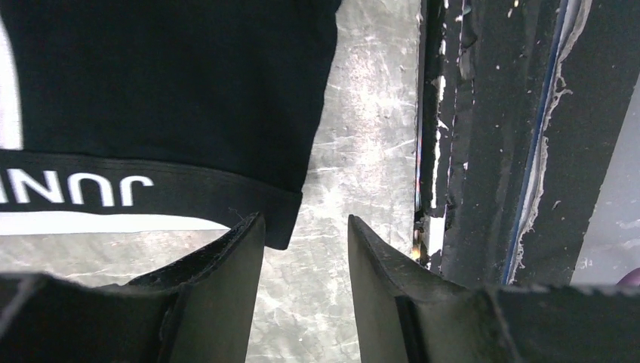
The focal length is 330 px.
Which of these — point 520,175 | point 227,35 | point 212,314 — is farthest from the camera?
point 520,175

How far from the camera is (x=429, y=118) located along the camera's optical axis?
0.556 feet

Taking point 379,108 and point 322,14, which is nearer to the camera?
point 322,14

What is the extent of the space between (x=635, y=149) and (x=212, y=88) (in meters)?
0.25

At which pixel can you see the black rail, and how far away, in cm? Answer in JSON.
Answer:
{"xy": [483, 136], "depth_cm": 17.9}

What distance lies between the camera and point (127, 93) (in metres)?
0.13

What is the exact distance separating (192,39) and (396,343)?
127 mm

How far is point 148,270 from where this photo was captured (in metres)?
0.18

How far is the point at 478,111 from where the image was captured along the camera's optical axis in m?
0.17

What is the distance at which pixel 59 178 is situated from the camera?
0.14 meters

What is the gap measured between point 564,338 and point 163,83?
0.474ft

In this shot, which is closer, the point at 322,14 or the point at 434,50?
the point at 322,14

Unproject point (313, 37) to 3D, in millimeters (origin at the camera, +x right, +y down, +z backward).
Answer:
(-2, -61, -135)

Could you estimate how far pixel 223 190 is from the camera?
15.3 centimetres

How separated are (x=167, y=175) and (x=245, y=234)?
2.36 inches

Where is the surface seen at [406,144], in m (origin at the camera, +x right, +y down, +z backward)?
(0.047, -0.021, -0.174)

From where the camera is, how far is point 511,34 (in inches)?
6.15

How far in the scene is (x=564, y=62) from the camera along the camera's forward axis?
165mm
